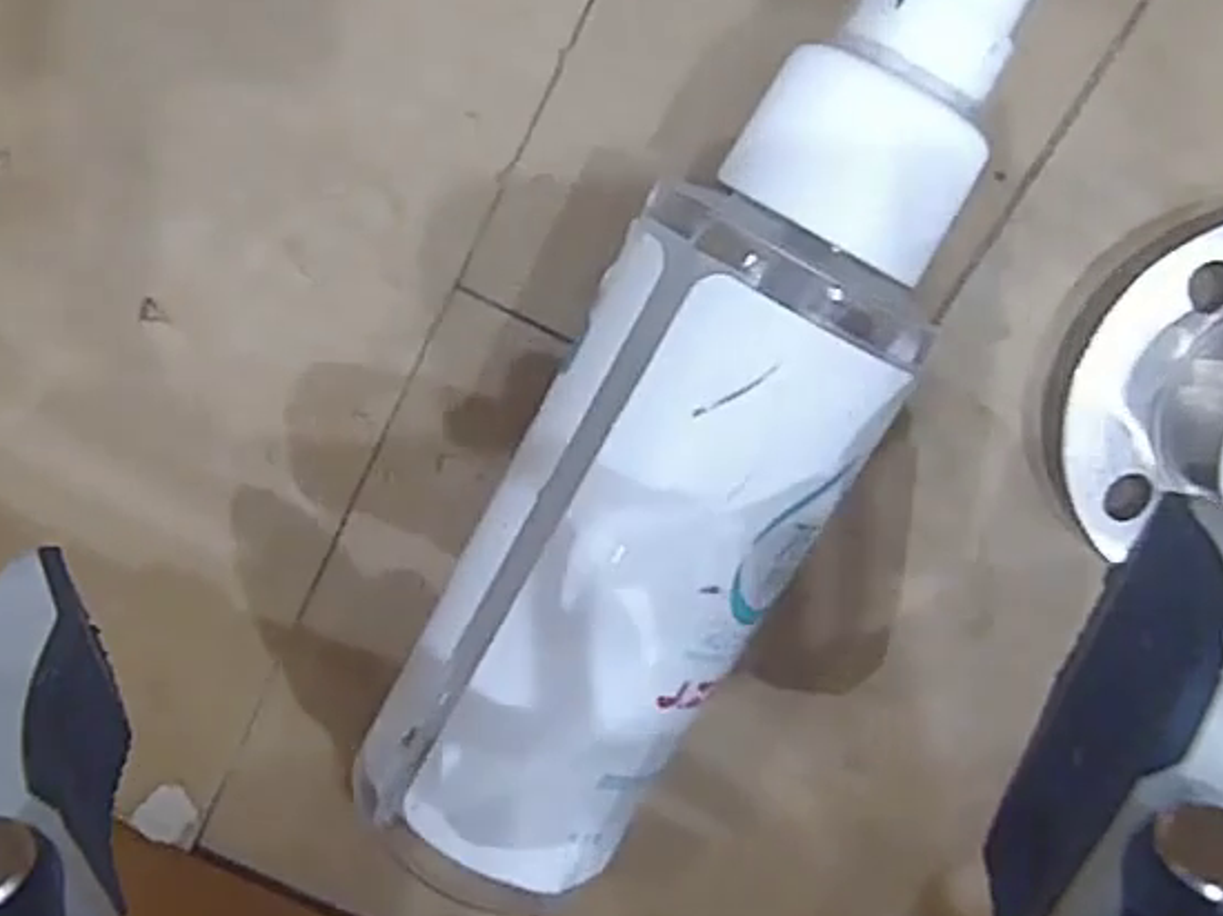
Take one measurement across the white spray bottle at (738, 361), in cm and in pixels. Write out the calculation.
True span ≈ 3.7 cm
Endpoints: (600, 284), (878, 439)
Apparent span = sqrt((878 - 600)^2 + (439 - 284)^2) = 318 px
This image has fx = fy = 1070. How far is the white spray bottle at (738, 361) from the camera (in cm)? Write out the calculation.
Depth = focal length * true span / apparent span = 1070 * 3.7 / 318 = 12.4 cm
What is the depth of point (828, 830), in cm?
17.8
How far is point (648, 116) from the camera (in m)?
0.14
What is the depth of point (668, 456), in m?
0.12
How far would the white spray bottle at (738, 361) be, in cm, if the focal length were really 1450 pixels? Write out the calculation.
Depth = focal length * true span / apparent span = 1450 * 3.7 / 318 = 16.9 cm
